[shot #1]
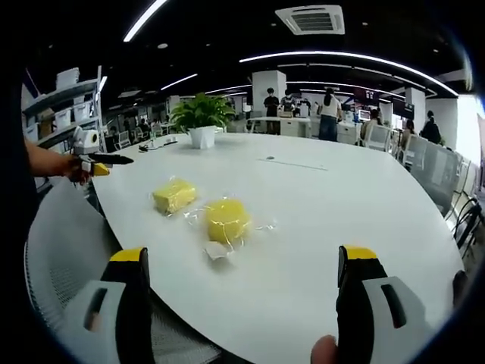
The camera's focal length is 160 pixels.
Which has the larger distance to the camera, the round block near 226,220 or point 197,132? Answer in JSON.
{"estimate": "point 197,132"}
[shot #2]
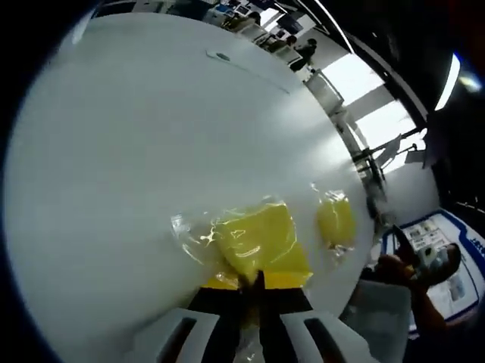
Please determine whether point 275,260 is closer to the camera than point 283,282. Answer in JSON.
{"estimate": false}
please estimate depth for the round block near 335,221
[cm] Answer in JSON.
{"estimate_cm": 21.7}
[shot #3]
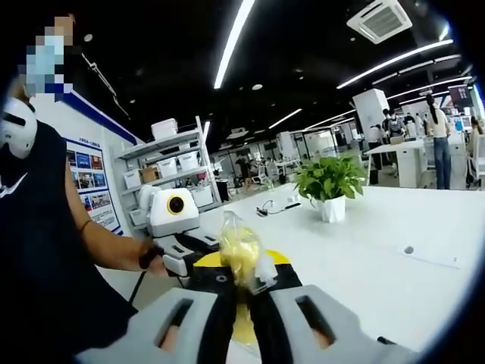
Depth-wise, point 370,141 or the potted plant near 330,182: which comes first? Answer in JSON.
{"estimate": "potted plant near 330,182"}
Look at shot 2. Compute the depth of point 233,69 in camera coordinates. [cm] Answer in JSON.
{"estimate_cm": 22.2}
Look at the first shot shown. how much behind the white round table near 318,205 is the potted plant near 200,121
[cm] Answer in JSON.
{"estimate_cm": 48.0}
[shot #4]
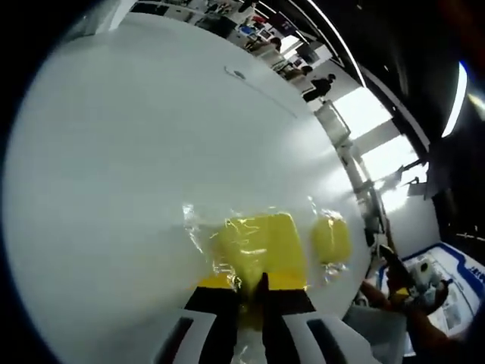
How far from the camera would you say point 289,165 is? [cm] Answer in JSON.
{"estimate_cm": 25.3}
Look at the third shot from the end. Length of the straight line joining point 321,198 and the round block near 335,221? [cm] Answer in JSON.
{"estimate_cm": 4.9}
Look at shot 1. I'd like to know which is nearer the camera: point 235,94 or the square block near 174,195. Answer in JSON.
{"estimate": "square block near 174,195"}
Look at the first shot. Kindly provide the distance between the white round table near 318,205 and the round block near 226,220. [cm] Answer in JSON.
{"estimate_cm": 21.7}
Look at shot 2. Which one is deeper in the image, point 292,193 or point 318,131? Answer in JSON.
{"estimate": "point 318,131"}
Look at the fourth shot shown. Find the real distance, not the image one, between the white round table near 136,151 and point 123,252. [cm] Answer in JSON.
{"estimate_cm": 7.6}
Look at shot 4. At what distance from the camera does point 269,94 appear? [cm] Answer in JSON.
{"estimate_cm": 33.8}
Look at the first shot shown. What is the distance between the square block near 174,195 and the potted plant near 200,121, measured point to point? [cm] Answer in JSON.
{"estimate_cm": 60.0}
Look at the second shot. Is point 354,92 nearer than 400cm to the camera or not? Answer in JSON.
{"estimate": true}
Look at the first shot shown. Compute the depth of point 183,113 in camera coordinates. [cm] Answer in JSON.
{"estimate_cm": 78.9}
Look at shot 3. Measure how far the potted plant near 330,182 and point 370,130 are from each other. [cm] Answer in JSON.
{"estimate_cm": 444.6}
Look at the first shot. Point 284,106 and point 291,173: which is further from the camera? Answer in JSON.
{"estimate": "point 284,106"}
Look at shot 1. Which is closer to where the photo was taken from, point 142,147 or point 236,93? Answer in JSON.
{"estimate": "point 142,147"}
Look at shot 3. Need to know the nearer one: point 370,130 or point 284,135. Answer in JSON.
{"estimate": "point 370,130"}
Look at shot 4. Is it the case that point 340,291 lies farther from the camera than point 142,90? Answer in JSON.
{"estimate": true}
